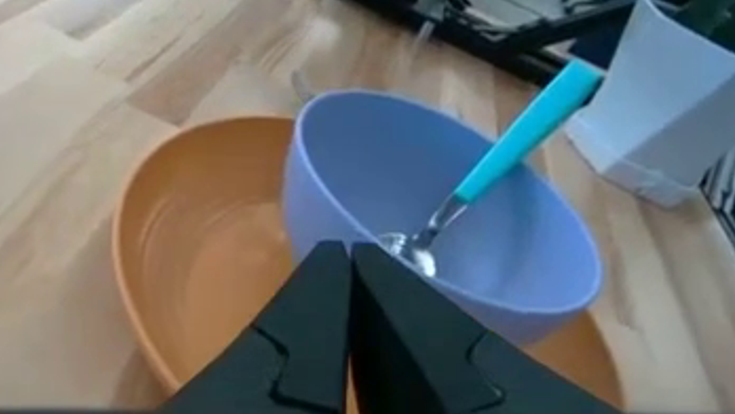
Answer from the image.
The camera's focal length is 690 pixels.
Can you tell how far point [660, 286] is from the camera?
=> Point [660, 286] sits about 51.0 cm away.
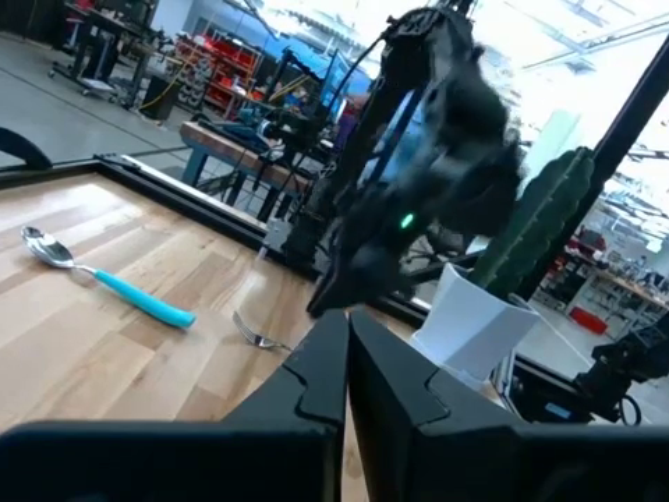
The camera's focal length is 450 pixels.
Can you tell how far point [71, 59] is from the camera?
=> Point [71, 59] sits about 466.3 cm away.
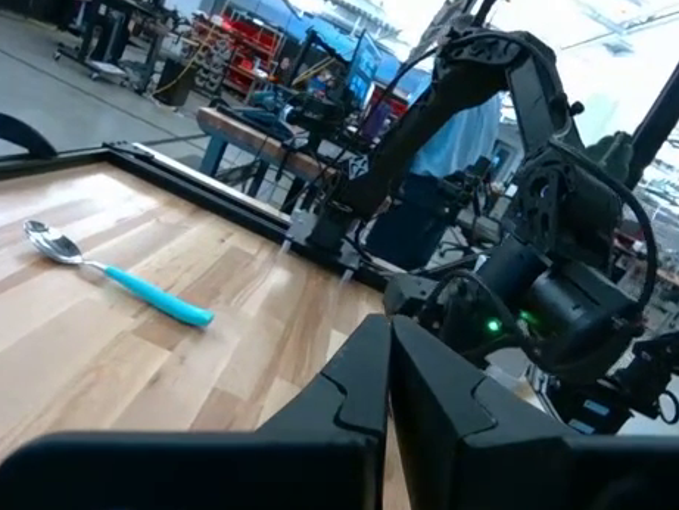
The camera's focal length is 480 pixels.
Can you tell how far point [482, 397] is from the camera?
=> Point [482, 397] sits about 6.7 cm away.
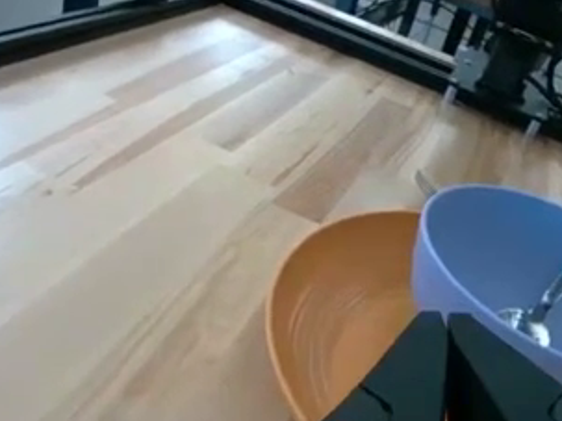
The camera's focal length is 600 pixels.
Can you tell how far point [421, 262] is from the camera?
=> Point [421, 262] sits about 27.1 cm away.
